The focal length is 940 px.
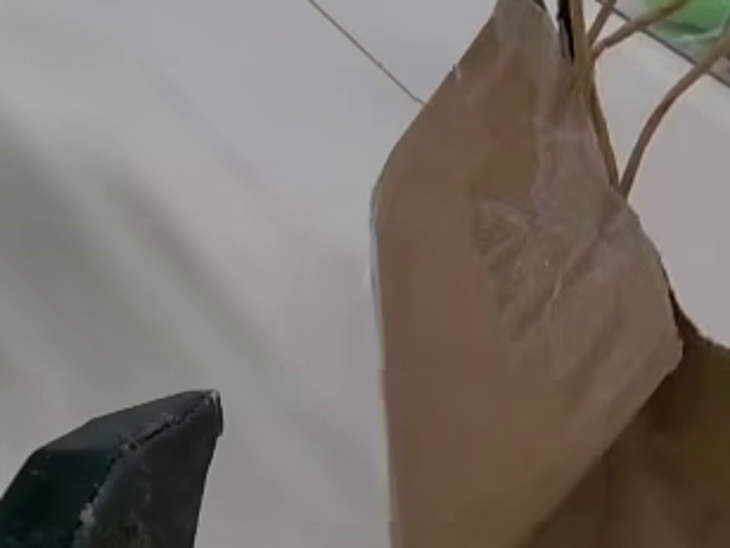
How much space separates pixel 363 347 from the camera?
0.34 meters

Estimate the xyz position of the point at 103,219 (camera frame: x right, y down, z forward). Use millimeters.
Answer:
(-103, -21, 380)

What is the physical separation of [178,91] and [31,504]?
407mm

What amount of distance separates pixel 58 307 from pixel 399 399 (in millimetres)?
146

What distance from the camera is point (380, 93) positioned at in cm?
48.6

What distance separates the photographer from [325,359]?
0.33 metres

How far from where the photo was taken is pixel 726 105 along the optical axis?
1.748ft

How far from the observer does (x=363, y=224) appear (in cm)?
39.7

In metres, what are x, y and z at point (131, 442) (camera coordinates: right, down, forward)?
(-0.020, 0.015, 0.081)

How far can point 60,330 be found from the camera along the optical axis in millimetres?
330

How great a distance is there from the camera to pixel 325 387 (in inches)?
12.73

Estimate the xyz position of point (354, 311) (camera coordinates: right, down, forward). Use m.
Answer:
(-0.004, 0.015, 0.354)

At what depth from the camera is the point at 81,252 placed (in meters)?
0.36

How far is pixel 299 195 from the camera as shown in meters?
0.41

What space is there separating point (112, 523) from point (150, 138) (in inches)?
14.54

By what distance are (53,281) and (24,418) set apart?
66 mm
